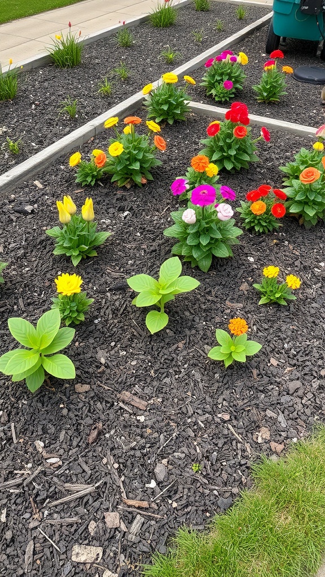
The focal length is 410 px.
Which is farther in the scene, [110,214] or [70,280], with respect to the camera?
[110,214]

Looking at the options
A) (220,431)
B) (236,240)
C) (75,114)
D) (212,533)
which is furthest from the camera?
(75,114)

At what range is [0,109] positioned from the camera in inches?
177

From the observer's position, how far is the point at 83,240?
2.77m

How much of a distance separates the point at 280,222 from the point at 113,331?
164cm

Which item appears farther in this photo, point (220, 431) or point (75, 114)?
point (75, 114)

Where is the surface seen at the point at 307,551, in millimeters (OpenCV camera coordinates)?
(582, 1057, 1624)

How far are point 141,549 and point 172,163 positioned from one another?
3064mm

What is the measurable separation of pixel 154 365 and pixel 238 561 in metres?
0.99

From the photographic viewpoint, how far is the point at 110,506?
1748 millimetres

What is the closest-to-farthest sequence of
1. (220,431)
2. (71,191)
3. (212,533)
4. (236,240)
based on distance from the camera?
(212,533)
(220,431)
(236,240)
(71,191)

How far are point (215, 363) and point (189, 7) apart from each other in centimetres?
851

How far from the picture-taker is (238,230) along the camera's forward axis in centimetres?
274

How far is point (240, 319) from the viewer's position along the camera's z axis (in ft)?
7.48

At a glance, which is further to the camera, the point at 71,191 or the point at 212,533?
the point at 71,191

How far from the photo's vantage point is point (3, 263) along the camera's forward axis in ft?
8.55

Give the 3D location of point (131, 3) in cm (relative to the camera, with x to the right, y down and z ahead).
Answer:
(-69, -632, 897)

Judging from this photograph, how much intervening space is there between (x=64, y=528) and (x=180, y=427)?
2.20 ft

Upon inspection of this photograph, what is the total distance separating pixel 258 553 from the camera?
1.63 m

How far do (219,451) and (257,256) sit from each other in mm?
1458

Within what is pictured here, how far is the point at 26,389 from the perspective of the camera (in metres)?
2.12

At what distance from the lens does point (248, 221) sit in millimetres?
3035

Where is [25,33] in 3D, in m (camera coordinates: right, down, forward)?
(-2.37, -4.40, 6.98)
